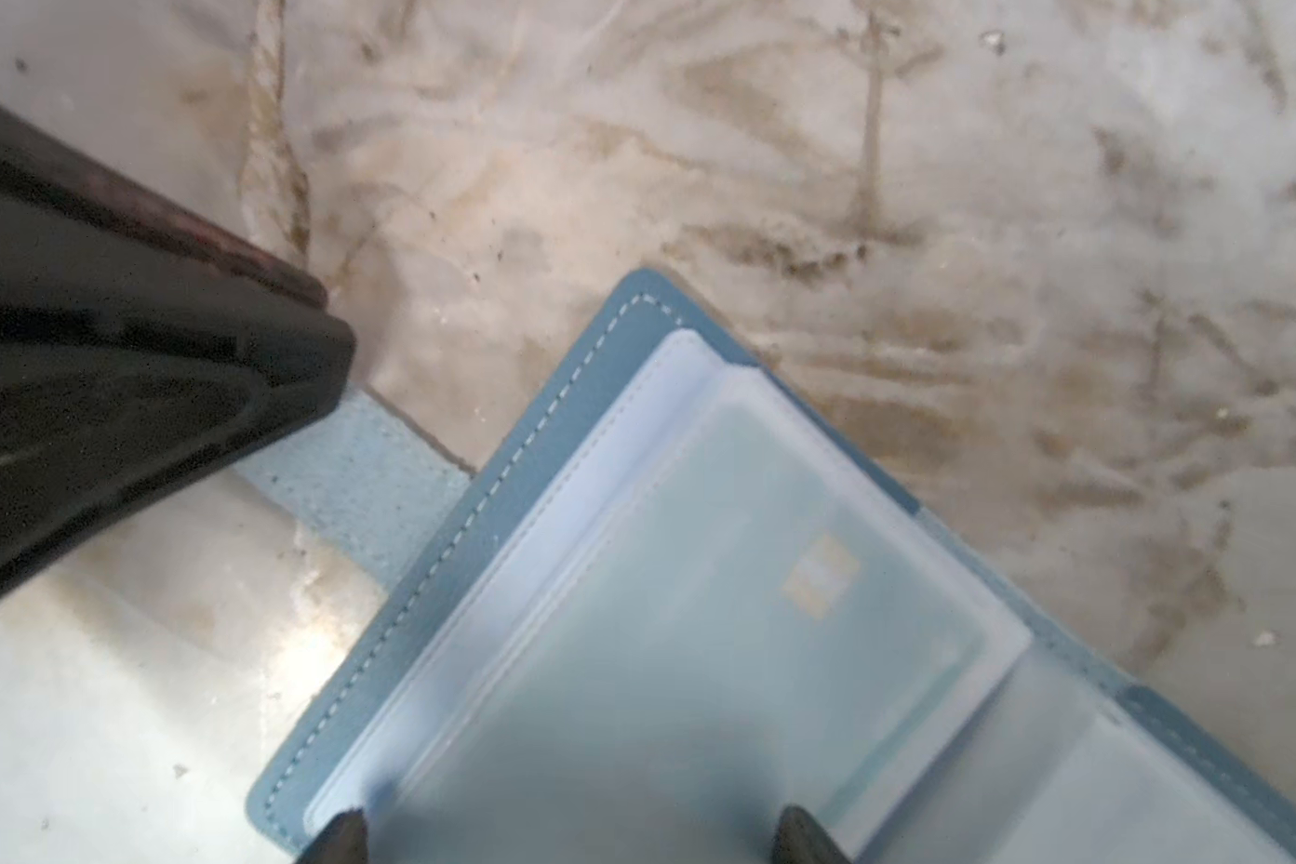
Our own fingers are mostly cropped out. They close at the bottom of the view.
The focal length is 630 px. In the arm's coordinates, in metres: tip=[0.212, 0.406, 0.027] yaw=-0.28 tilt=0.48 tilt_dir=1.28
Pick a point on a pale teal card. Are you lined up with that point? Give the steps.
Pale teal card: at (747, 592)
Spot straight below the gripper: (576, 844)
Offset right in the picture: about 0.026 m
Offset up in the picture: about 0.037 m
Picture right, in the arm's axes = (cos(yaw), sin(yaw)) = (cos(-0.28), sin(-0.28)) = (0.961, -0.276)
Picture up, in the arm's axes = (-sin(yaw), cos(yaw)) = (0.276, 0.961)
Move = offset right * picture right + offset up * picture up = 0.026 * (0.961, -0.276) + 0.037 * (0.276, 0.961) = (0.035, 0.028) m
Target = tip + move = (0.212, 0.406) + (0.035, 0.028) = (0.247, 0.434) m
Distance to move = sqrt(0.035^2 + 0.028^2) = 0.045 m
Lined up (within 0.02 m)? 0.045 >= 0.02, so no
